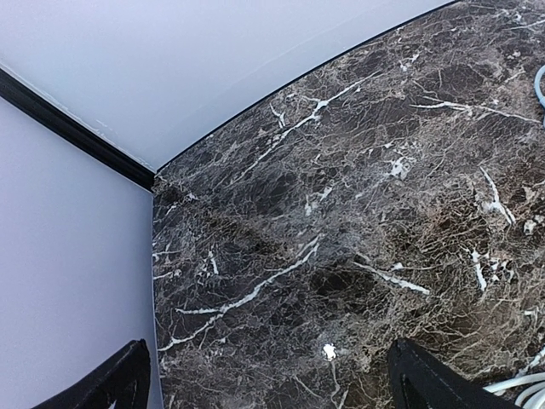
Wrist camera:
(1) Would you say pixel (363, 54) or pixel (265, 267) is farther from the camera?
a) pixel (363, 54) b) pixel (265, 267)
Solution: a
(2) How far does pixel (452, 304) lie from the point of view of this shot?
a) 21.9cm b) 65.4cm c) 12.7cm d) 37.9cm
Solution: a
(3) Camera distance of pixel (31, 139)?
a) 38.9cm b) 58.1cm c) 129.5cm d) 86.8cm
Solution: a
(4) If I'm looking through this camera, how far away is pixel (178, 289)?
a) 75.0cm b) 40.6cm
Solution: b
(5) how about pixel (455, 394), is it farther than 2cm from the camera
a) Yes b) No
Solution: a
